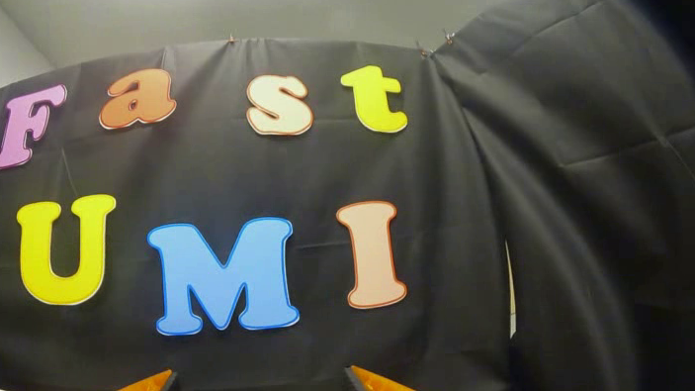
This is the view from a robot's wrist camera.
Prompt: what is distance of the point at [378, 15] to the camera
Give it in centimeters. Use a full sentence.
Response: Looking through the camera, the point at [378, 15] is about 189.0 centimeters away.

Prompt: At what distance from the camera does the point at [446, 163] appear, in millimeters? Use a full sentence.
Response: The point at [446, 163] lies at roughly 982 millimeters from the camera.

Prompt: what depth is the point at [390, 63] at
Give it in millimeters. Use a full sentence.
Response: The point at [390, 63] is at a depth of 1124 millimeters.

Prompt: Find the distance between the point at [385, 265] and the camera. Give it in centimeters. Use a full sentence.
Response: Relative to the camera, the point at [385, 265] sits at a depth of 83.4 centimeters.

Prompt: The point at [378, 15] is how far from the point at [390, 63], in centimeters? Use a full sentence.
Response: From the point at [390, 63] to the point at [378, 15] it is 115.5 centimeters.

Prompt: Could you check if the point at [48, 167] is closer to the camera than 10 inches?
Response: no

